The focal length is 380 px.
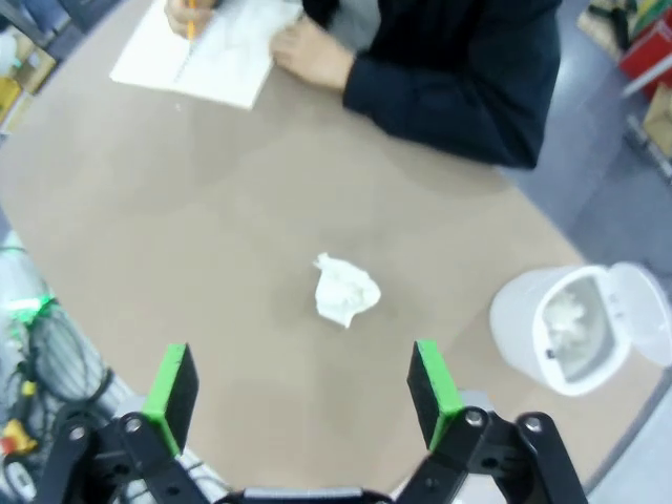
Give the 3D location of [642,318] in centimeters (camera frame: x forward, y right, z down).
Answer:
(29.1, 30.5, 5.6)

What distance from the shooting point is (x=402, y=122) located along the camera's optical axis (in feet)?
1.49

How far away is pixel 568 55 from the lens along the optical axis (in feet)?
4.67

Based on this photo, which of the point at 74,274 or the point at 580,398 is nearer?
the point at 580,398

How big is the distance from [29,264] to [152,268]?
0.42 meters

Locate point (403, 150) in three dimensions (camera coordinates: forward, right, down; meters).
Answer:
(0.496, 0.090, -0.151)

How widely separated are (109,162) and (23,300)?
0.41 metres

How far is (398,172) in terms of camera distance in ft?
1.62

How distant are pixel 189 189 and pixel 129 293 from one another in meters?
0.17

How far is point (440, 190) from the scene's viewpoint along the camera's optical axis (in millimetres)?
491

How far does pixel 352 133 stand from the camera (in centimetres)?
49.9

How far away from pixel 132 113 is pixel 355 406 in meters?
0.55

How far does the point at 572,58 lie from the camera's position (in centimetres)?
142.3

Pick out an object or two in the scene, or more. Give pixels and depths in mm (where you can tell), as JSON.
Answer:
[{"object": "notebook", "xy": [214, 59], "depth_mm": 512}, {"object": "crumpled paper", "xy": [344, 293], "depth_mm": 477}, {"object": "brown counter", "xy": [137, 221], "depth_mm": 503}, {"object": "white bin", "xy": [567, 335]}]

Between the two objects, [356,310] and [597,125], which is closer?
[356,310]

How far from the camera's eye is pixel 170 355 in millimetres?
119

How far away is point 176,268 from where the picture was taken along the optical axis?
0.50m

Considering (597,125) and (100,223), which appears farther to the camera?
(597,125)
